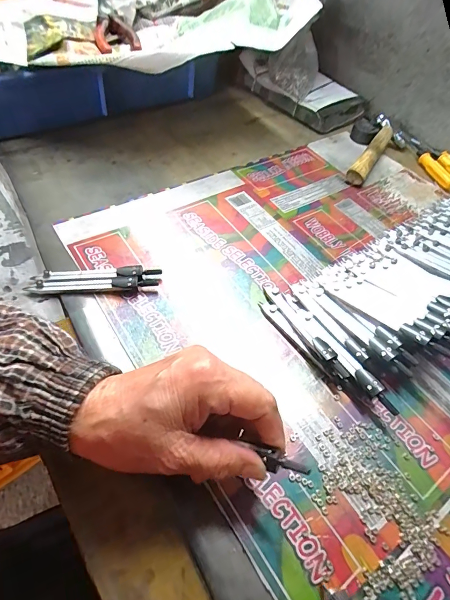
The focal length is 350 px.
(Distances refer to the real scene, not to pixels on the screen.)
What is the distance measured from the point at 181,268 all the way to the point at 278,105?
0.395 metres

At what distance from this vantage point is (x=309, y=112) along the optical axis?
1.756 ft

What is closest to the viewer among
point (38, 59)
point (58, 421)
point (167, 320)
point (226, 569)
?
point (58, 421)

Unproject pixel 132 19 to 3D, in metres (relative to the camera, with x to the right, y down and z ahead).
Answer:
(-0.126, -0.384, 0.475)

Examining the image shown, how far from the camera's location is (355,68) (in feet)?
1.852

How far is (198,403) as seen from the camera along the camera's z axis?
181 mm

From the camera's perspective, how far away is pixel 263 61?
58.0cm

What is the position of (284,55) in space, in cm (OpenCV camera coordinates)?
(9.3, -37.8, 53.8)

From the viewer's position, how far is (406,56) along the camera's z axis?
50.0 centimetres

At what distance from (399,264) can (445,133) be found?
30.6 cm

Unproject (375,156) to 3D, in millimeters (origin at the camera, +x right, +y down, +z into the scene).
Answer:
(207, -197, 480)

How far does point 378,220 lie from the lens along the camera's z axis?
0.421m

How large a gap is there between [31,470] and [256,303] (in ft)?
2.497

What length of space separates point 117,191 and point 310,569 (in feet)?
1.302

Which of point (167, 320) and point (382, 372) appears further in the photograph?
point (167, 320)

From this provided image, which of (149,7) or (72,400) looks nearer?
(72,400)

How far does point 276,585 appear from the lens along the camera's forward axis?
204 millimetres

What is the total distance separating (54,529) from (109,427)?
0.264 meters

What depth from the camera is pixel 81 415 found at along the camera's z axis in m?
0.177

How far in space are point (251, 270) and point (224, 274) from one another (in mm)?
28

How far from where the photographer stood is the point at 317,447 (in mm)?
255

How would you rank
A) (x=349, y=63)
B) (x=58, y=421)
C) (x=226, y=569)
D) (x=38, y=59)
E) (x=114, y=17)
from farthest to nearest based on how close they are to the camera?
(x=349, y=63) → (x=114, y=17) → (x=38, y=59) → (x=226, y=569) → (x=58, y=421)
